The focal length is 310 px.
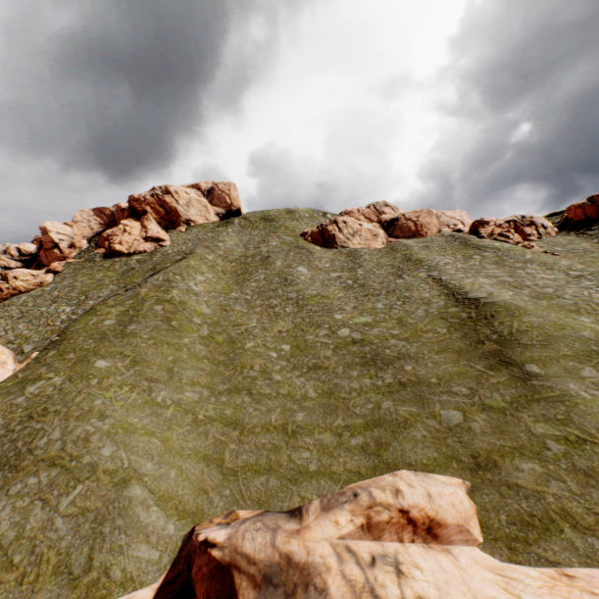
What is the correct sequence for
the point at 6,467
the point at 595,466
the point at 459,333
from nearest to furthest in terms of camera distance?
the point at 595,466, the point at 6,467, the point at 459,333

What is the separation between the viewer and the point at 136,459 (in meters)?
16.0

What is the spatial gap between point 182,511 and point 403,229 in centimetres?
5328

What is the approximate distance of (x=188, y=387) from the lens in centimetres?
2317

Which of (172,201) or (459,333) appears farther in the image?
(172,201)

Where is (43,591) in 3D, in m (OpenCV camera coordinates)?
(-9.07, 10.33, 11.28)

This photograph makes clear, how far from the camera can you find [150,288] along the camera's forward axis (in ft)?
117

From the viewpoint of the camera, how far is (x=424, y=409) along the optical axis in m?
19.1

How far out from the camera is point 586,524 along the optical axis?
11.6 m

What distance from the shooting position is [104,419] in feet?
59.7

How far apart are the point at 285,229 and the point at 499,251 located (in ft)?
135

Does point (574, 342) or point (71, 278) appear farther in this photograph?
point (71, 278)

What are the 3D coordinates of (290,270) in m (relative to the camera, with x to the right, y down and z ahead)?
(-1.31, -4.34, 45.68)

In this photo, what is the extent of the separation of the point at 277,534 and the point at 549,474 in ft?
38.4

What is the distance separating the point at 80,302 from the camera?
1852 inches

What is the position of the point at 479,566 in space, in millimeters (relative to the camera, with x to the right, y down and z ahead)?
(6220, 9190, 11012)

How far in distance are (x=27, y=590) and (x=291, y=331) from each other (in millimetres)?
23115

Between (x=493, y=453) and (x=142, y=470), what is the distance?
17.1m

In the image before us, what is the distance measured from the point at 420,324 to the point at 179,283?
27.4m

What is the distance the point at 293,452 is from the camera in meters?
17.9

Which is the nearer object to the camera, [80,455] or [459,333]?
[80,455]

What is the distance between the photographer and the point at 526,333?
22756mm

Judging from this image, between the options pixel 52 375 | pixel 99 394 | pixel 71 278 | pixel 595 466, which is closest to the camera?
pixel 595 466
